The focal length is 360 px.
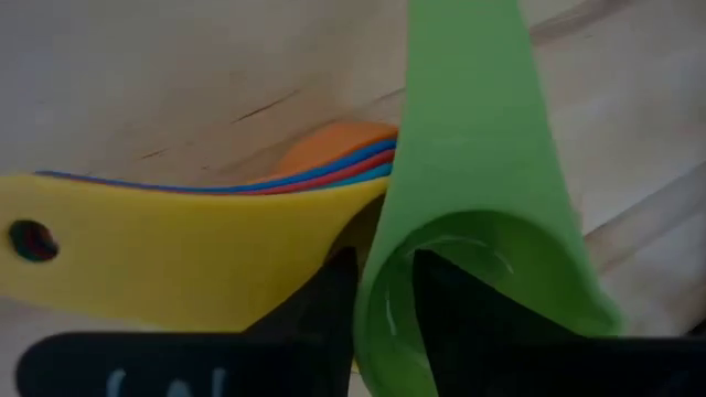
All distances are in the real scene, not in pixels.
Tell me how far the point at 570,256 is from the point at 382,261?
0.157 ft

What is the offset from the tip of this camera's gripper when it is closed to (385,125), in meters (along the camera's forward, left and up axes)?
(0.041, -0.002, 0.051)

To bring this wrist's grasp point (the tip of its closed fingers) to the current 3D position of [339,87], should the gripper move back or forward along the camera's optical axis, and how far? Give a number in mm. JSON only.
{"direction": "forward", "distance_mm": 32}

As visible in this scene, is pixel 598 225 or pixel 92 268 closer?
pixel 92 268

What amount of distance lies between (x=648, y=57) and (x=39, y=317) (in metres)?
0.32

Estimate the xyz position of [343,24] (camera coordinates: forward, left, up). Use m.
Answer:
(0.134, 0.005, 0.067)

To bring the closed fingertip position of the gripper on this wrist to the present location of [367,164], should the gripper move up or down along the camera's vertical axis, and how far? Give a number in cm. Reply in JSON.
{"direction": "up", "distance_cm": 2.9}

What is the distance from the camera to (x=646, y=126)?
220 mm

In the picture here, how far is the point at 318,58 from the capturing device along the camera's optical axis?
0.13 metres

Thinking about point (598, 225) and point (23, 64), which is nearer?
point (23, 64)

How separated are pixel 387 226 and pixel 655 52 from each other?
220 millimetres

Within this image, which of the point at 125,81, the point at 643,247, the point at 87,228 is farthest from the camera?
the point at 643,247

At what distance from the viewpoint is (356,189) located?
0.289 ft

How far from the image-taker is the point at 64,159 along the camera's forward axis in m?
0.12

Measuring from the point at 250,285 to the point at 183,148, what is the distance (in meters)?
0.06

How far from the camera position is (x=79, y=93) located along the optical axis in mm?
111

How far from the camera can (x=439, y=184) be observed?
0.279ft

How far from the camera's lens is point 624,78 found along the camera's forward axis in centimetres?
19.9

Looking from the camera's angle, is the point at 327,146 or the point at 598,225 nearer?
the point at 327,146

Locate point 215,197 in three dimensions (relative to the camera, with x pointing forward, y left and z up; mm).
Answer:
(86, 34, 1)

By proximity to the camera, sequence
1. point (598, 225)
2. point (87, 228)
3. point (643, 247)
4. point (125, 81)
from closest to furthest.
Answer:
1. point (87, 228)
2. point (125, 81)
3. point (598, 225)
4. point (643, 247)

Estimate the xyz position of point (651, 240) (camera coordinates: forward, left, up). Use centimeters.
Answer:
(26.6, -22.3, -3.0)

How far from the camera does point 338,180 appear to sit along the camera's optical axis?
95mm

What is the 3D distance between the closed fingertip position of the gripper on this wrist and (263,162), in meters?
0.07

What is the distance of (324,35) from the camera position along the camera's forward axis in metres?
0.13

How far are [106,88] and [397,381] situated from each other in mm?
127

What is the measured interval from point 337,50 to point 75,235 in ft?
0.34
